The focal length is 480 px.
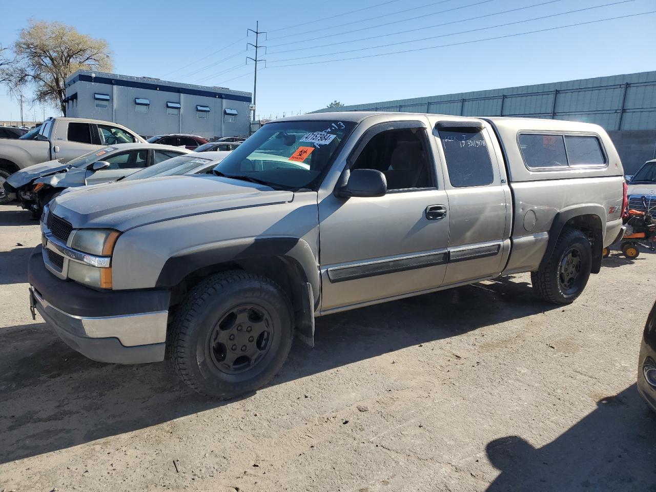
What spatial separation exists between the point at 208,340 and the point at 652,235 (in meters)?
7.83

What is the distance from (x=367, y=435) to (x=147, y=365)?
72.2 inches

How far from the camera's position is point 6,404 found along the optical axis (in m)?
3.05

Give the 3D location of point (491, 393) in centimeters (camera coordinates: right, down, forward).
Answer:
(116, 105, 340)

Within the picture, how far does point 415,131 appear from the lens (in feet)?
13.2

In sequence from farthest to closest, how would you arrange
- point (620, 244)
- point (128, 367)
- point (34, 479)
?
1. point (620, 244)
2. point (128, 367)
3. point (34, 479)

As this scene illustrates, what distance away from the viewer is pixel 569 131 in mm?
5199

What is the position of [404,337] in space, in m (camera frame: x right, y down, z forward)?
(0.69, 0.83, 4.33)

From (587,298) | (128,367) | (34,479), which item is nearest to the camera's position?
(34,479)

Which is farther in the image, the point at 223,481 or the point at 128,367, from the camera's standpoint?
the point at 128,367

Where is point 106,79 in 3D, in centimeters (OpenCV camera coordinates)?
(-1644, -1240, 3550)

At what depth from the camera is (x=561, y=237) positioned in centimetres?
501

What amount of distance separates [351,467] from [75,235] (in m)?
2.11

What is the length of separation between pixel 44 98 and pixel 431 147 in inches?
2143

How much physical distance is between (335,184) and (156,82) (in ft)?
130

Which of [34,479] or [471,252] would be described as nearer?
[34,479]

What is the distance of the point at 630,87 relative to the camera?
1972 cm

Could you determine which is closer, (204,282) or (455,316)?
(204,282)

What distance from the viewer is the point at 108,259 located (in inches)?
107

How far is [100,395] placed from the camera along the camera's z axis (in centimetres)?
322

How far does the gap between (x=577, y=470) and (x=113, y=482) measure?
8.10ft

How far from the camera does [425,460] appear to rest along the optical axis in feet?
8.73

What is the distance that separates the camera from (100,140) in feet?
35.2
